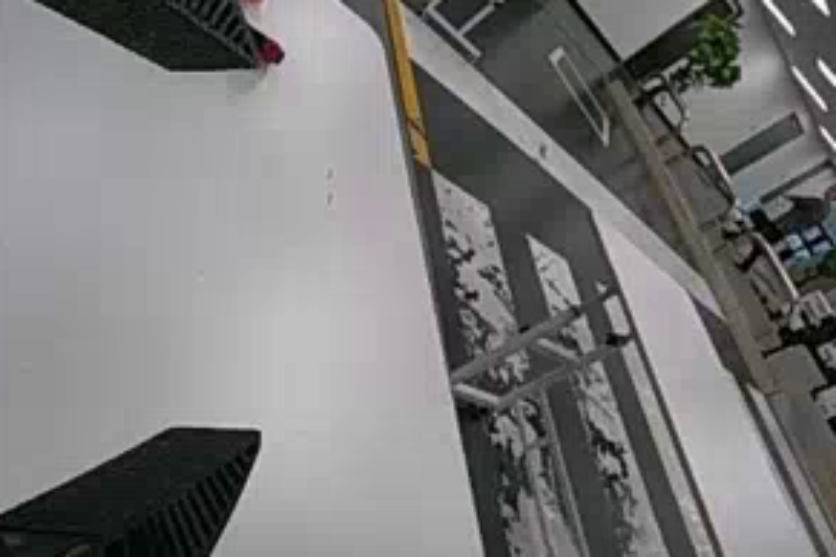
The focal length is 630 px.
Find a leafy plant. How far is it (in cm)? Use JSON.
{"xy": [711, 67], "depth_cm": 765.8}
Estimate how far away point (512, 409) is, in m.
2.18
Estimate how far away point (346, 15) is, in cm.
92.8
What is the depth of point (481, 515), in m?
1.77
